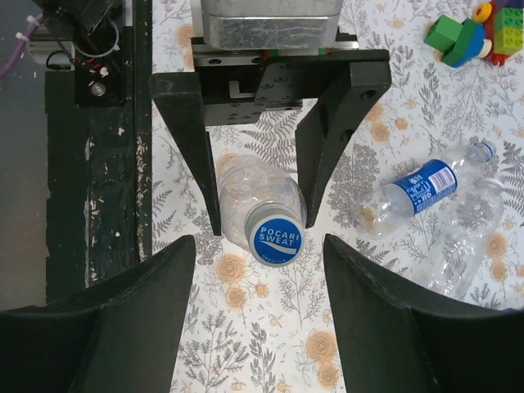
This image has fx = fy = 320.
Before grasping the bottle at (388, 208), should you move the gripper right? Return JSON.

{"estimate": true}

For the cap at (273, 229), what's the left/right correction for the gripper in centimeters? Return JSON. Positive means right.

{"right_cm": 0.7}

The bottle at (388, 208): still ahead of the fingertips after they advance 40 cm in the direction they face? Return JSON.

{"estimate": false}

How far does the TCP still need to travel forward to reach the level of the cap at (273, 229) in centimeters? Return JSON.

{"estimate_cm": 1.4}

